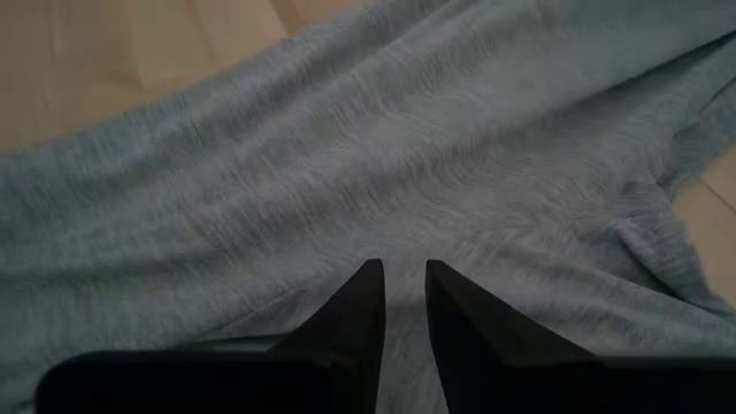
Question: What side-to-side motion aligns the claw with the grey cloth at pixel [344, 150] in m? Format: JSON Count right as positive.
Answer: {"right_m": -0.023}

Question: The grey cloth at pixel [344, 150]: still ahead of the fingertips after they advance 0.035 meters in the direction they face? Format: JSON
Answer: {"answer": true}

